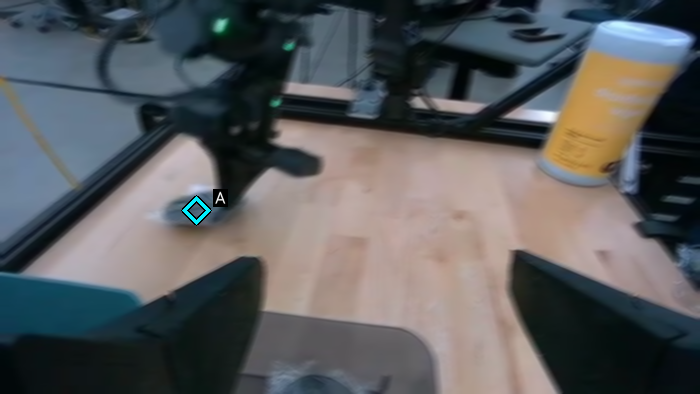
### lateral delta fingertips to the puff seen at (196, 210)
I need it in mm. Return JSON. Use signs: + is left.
{"left_mm": 189}

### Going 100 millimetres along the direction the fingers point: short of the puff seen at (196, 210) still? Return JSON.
{"answer": true}

